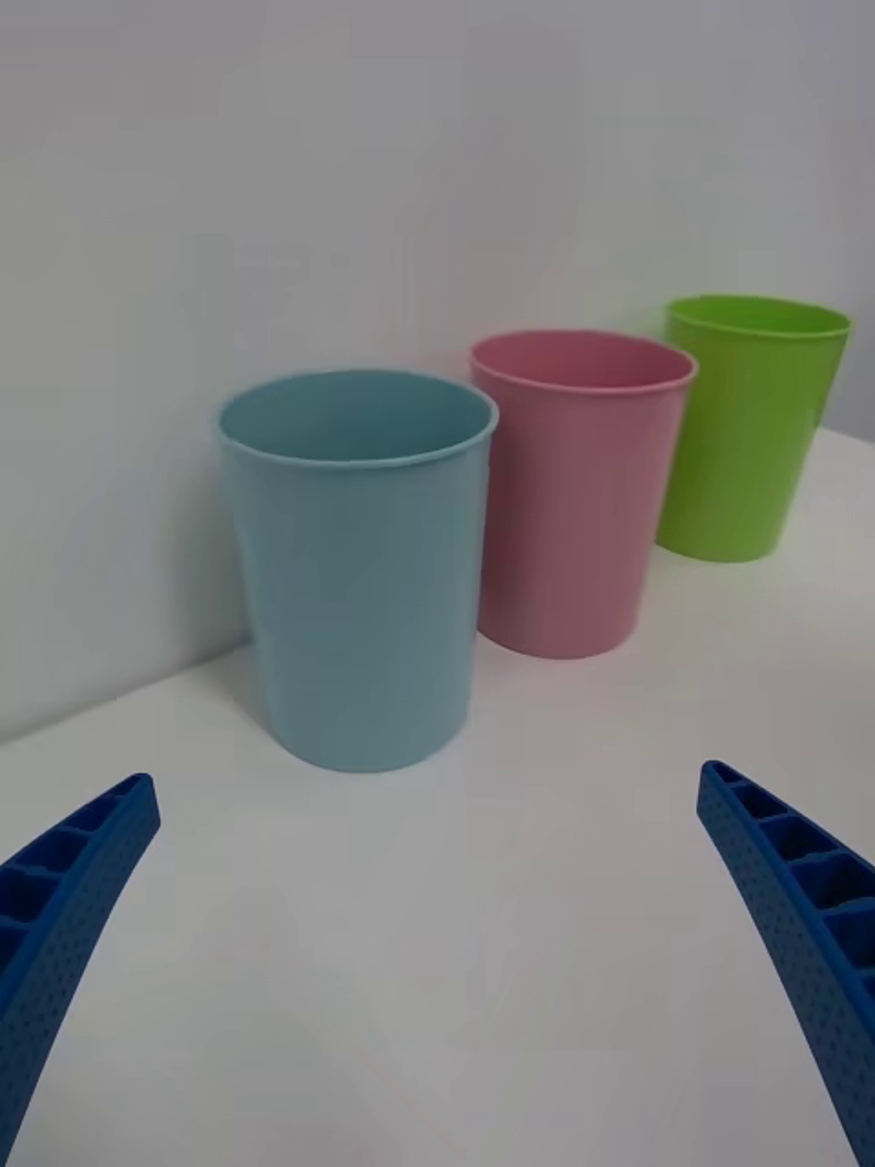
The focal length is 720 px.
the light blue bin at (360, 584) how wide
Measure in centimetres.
Roughly 14.4 centimetres.
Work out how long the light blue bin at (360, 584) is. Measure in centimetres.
Roughly 26.9 centimetres.
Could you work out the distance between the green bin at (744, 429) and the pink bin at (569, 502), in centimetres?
Roughly 24.2 centimetres.
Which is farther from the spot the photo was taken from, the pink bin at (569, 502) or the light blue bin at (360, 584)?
The pink bin.
